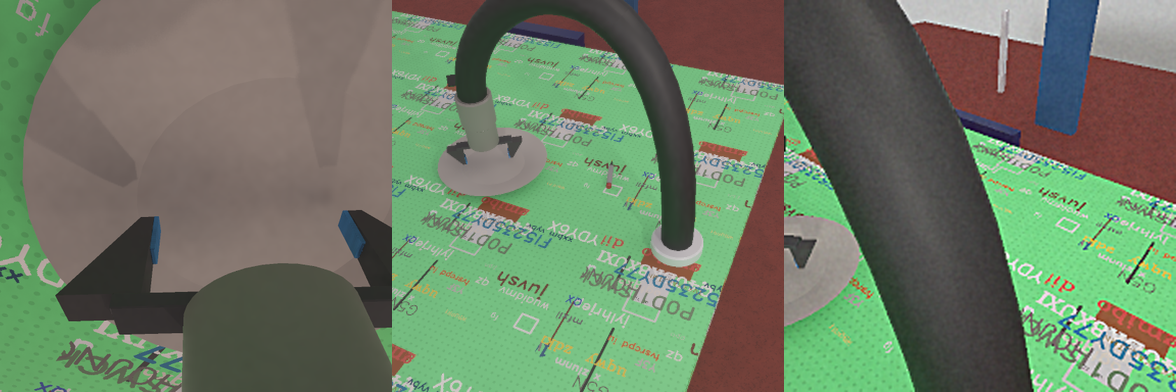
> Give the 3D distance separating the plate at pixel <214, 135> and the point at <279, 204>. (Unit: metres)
0.051 m
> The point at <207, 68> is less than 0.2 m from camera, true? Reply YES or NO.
YES
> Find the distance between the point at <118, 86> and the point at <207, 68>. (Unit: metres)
0.035 m
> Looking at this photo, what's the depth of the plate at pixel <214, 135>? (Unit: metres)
0.144 m
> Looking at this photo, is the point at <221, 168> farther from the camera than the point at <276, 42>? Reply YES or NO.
YES
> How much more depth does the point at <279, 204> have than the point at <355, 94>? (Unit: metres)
0.030 m
